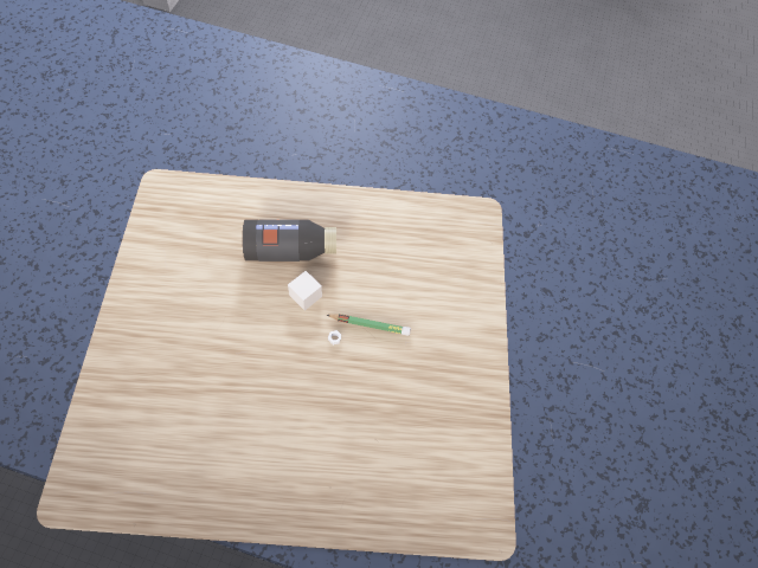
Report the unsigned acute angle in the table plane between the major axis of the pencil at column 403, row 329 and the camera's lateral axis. 11 degrees
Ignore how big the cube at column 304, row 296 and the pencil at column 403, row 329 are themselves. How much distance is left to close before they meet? 22mm
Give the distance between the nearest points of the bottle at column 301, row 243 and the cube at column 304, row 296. 17mm
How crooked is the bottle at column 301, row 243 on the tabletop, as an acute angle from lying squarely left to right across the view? 2 degrees
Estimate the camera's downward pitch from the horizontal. 62 degrees
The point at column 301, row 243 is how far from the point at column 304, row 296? 60mm
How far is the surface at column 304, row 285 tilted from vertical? 90 degrees
